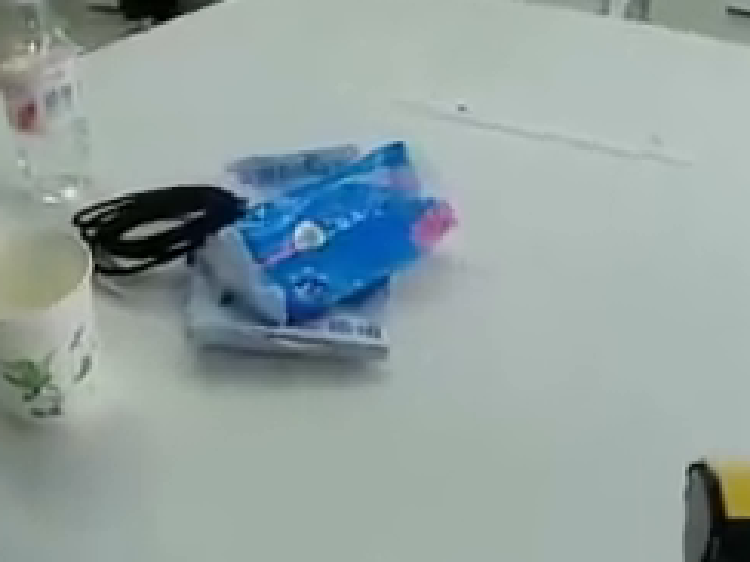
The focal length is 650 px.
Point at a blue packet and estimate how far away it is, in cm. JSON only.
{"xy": [330, 241], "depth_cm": 36.1}
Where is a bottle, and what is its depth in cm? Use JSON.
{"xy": [35, 72], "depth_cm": 43.1}
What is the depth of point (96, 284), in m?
0.393
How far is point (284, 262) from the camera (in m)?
0.347
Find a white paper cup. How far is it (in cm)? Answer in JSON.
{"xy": [23, 284], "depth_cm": 29.7}
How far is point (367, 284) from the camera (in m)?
0.358
